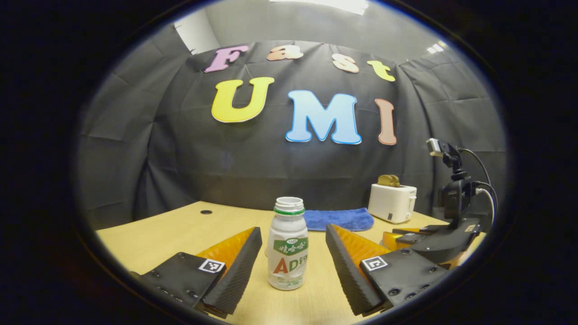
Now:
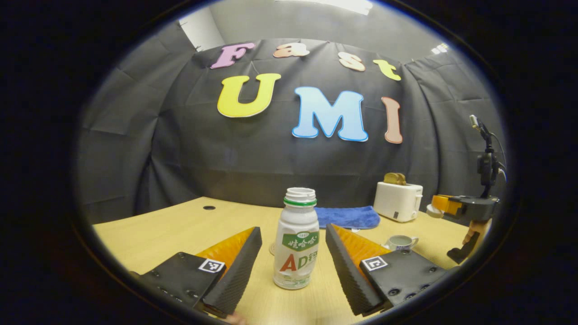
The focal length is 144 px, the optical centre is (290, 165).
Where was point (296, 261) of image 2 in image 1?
[288, 264]
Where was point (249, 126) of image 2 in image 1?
[243, 130]
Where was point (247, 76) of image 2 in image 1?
[241, 81]
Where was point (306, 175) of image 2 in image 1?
[300, 179]
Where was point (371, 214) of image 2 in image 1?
[365, 216]
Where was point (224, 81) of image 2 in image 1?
[218, 85]
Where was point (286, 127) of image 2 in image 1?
[279, 131]
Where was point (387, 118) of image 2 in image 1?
[381, 120]
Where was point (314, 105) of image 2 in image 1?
[308, 109]
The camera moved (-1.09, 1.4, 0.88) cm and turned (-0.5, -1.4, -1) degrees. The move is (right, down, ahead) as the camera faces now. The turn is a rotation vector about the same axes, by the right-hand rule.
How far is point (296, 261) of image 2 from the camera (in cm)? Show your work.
Same point in image 1: (288, 264)
Lens distortion: too large to triangulate
Estimated depth ≈ 13.7 cm
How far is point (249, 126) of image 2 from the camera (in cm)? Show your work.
Same point in image 1: (243, 130)
Lens distortion: too large to triangulate
Estimated depth ≈ 63.6 cm
